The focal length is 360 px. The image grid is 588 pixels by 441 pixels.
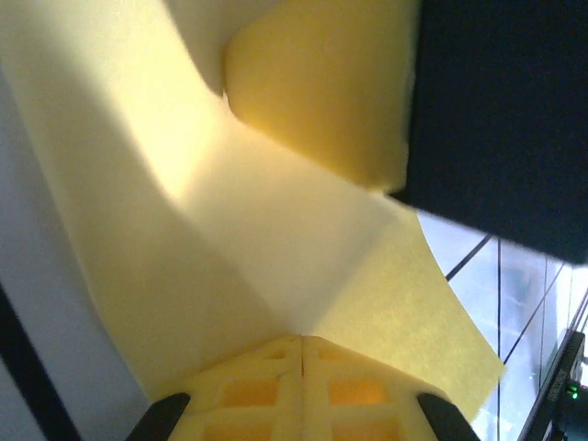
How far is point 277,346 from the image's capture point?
84 mm

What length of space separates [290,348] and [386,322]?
2.20 inches

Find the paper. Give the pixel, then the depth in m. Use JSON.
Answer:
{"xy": [239, 239], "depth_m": 0.080}

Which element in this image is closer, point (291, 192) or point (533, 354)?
point (291, 192)

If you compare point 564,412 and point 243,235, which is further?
point 564,412

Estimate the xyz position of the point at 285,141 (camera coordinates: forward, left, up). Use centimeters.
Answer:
(6.4, 0.1, 1.4)

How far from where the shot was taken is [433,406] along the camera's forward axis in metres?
0.060

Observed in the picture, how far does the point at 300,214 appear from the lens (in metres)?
0.092

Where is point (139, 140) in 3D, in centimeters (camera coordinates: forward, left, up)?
(6.3, 2.7, 1.4)

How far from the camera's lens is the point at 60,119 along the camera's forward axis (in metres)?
0.055

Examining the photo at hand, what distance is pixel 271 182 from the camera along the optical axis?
0.084m

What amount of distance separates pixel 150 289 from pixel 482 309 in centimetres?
18.3

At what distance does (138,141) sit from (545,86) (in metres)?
0.061

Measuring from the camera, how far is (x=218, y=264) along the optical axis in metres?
0.077

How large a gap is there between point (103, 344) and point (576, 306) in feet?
1.623

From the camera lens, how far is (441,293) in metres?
0.154

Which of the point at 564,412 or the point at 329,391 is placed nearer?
the point at 329,391

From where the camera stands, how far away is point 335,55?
5.2 centimetres
